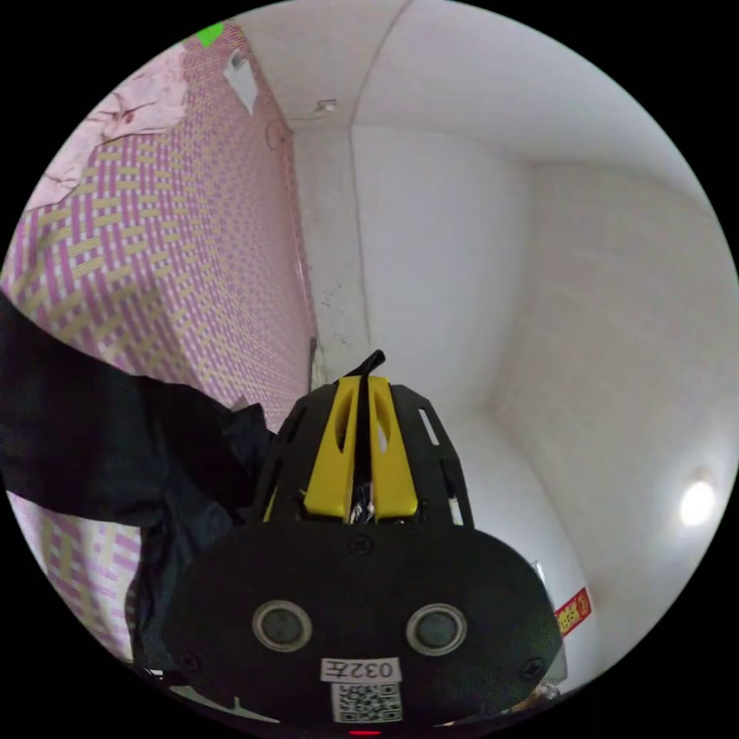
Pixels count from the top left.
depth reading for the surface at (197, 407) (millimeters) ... 249
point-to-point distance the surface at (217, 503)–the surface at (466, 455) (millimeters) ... 2366
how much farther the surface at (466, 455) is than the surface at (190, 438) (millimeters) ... 1915
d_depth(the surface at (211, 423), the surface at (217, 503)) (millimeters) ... 48
